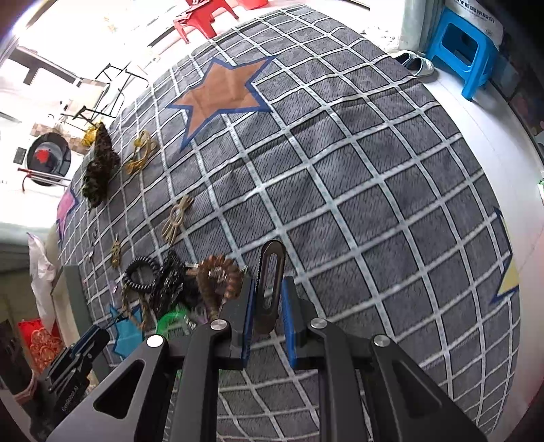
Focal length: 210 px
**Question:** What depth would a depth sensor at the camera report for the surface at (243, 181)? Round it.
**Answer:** 18 cm

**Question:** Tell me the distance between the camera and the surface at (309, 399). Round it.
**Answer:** 14 cm

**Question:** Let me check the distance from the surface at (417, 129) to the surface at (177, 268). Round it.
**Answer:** 25 cm

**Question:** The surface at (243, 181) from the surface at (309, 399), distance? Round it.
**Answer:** 20 cm

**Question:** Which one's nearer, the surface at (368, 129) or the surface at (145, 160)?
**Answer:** the surface at (368, 129)

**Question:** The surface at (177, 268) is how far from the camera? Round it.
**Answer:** 17 cm

